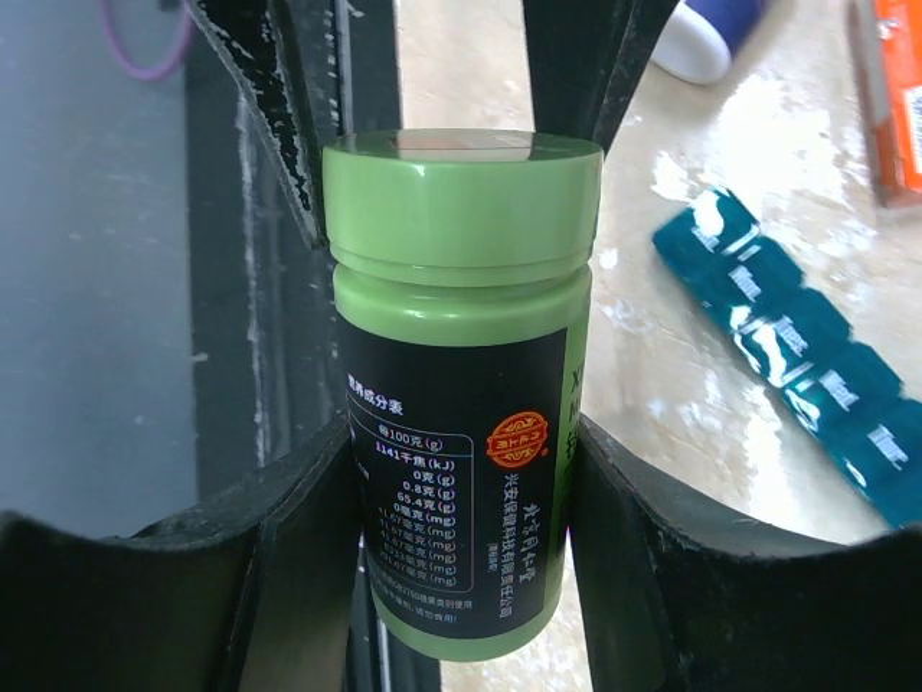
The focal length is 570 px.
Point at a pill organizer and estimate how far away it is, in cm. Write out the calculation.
Pixel: (833, 382)
Endpoints: (773, 389), (848, 323)
Apparent span = sqrt((848 - 773)^2 + (389 - 323)^2) = 100 px
Real span ≈ 3.9 cm
Distance = focal length * real span / apparent span = 570 * 3.9 / 100 = 22.2 cm
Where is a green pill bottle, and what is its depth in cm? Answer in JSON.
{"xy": [463, 229], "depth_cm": 8.2}
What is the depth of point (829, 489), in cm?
25.0
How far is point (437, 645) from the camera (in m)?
0.126
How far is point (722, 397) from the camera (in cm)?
26.5
